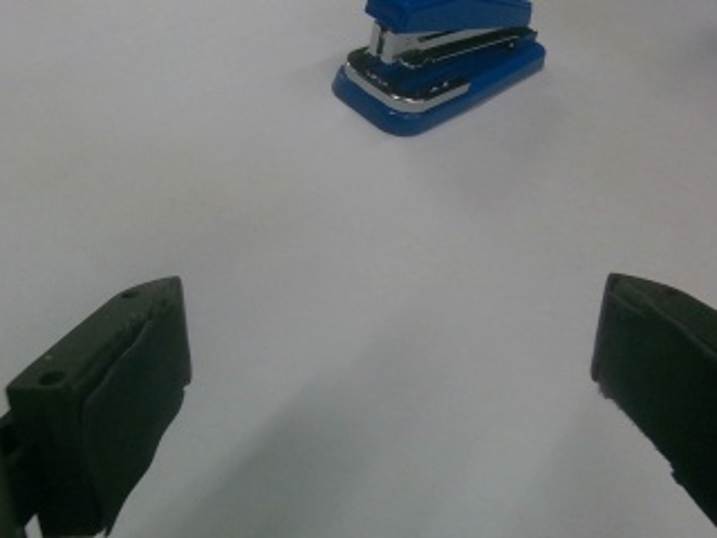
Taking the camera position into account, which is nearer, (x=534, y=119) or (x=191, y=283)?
(x=191, y=283)

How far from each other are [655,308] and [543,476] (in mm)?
85

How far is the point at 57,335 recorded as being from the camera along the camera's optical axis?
5.85 inches

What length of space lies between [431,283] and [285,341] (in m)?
0.06

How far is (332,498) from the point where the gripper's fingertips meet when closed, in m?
0.06

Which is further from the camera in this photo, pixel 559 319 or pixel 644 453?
pixel 559 319

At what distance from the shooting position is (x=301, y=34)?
288 mm

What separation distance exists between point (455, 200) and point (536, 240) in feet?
0.12

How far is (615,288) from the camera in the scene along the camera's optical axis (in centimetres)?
8.9

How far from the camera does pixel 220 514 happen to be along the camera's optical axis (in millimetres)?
125

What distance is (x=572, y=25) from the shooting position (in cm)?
34.9

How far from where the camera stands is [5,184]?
183mm

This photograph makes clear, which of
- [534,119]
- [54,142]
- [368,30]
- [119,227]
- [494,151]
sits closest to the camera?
[119,227]

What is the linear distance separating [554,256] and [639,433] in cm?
7.3

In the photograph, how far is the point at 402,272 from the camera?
0.18m

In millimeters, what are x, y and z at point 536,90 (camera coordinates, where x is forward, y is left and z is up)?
(284, -103, 103)

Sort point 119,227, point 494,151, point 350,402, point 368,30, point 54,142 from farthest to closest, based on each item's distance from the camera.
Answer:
point 368,30, point 494,151, point 54,142, point 119,227, point 350,402

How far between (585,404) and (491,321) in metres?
0.04

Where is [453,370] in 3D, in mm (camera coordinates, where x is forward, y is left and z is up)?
(162, -31, -34)

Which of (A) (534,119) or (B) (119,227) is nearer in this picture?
(B) (119,227)

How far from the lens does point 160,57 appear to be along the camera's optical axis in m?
0.25

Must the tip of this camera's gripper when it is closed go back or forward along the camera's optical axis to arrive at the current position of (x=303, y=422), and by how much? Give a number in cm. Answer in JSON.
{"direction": "forward", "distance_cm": 3.0}

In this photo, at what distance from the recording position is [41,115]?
0.21 meters

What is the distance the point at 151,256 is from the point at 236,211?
37mm

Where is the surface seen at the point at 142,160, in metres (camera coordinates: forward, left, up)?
(0.203, 0.092, 0.046)

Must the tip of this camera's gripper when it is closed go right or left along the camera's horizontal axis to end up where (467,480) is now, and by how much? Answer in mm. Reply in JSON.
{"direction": "right", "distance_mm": 25}

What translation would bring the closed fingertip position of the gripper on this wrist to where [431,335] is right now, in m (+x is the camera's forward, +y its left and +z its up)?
(0.056, -0.019, -0.015)
